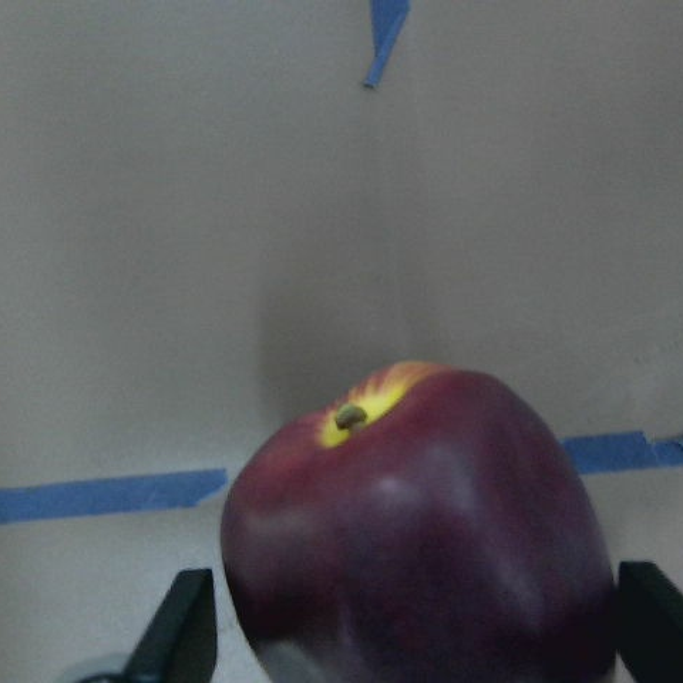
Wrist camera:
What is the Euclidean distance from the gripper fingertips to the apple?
45 mm.
